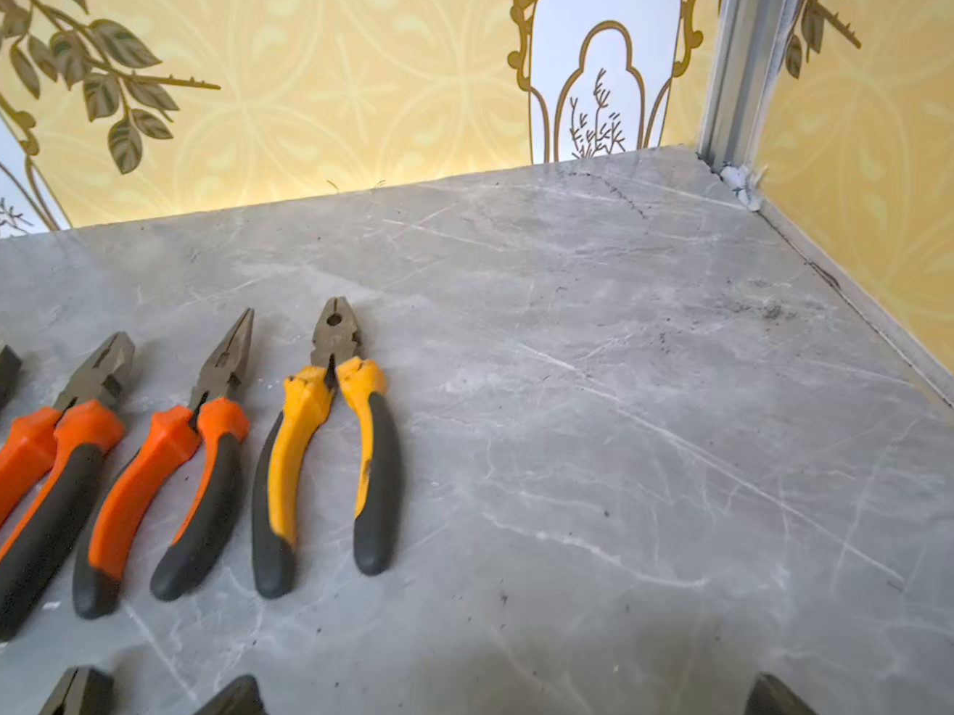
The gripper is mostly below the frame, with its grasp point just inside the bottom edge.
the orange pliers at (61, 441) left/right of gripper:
Left.
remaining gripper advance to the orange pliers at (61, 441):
5 inches.
